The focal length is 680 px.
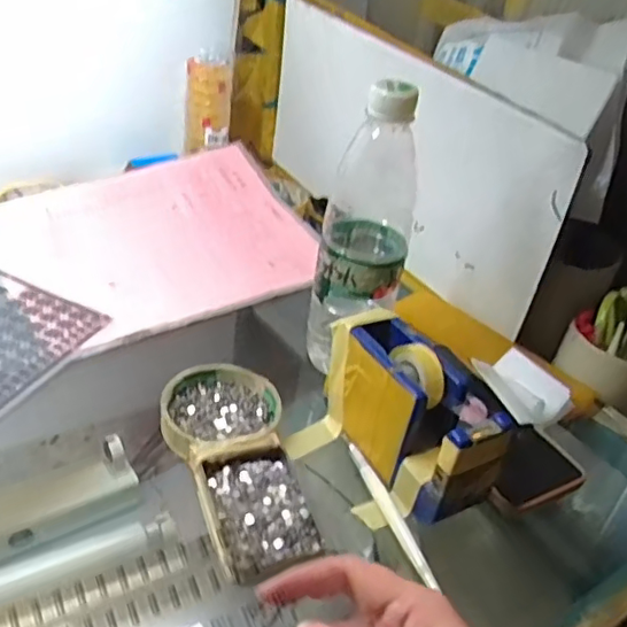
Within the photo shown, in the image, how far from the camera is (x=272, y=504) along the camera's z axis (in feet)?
1.398

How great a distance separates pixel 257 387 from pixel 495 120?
30.7 cm

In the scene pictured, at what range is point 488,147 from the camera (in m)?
0.607

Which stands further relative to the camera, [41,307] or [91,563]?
[41,307]

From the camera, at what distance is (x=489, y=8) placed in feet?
2.506

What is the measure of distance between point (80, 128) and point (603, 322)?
57.0 centimetres

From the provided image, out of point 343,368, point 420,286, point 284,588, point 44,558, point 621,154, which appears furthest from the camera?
point 420,286

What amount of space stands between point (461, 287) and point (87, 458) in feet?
1.326

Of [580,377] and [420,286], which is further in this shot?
[420,286]

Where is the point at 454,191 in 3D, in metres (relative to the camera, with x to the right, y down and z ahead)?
(0.133, -0.116, 0.655)

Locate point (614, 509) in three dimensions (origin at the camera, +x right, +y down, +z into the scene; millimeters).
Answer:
(258, 168, 594)

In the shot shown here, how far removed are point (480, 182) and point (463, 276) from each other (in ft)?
0.306

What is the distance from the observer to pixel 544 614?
695mm

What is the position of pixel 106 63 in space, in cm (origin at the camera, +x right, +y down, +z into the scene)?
(-22.4, -26.9, 73.0)

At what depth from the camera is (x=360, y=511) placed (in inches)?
17.61

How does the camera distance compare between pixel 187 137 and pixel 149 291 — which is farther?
pixel 187 137

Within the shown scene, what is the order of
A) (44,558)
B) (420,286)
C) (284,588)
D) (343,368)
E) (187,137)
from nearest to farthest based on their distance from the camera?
(284,588), (343,368), (44,558), (420,286), (187,137)

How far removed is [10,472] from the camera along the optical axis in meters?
0.644

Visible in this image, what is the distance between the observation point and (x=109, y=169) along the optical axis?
770 mm

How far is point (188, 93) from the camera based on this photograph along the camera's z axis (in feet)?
2.503

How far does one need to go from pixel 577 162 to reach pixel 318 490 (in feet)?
1.210

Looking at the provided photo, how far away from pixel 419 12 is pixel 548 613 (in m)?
0.725

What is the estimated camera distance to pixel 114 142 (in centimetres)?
76.5
